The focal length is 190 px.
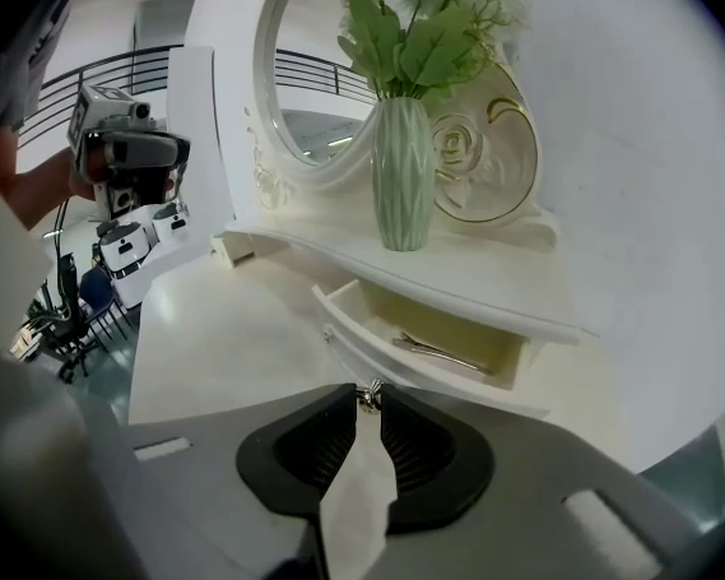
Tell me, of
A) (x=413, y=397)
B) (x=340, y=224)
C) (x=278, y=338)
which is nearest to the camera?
(x=413, y=397)

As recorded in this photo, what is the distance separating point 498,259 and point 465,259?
0.034 m

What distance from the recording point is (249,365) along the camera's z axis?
20.0cm

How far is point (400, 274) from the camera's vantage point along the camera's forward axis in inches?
5.44

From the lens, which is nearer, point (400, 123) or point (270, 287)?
point (400, 123)

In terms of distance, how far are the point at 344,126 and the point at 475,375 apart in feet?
1.330

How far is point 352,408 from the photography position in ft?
0.316

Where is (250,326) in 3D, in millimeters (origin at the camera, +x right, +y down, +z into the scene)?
(-162, 54, 255)

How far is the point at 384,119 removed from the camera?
0.380ft

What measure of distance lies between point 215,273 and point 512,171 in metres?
0.612

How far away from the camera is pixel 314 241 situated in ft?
0.740

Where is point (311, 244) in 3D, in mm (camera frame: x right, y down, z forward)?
(-60, -54, 219)

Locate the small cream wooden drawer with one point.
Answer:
(412, 362)

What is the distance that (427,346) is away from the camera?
16.9 centimetres

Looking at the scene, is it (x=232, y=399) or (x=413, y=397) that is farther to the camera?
(x=232, y=399)

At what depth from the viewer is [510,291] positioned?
11.1cm

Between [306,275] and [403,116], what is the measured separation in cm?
29.6

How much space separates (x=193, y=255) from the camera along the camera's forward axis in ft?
3.011
